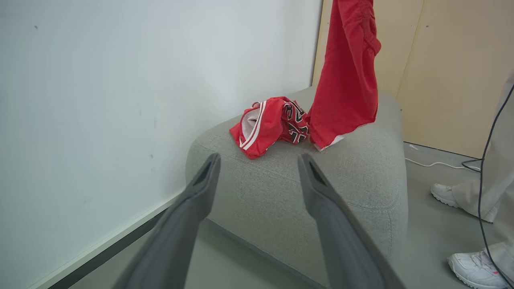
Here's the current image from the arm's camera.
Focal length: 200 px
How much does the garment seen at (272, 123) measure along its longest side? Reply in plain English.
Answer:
Estimated 0.184 metres.
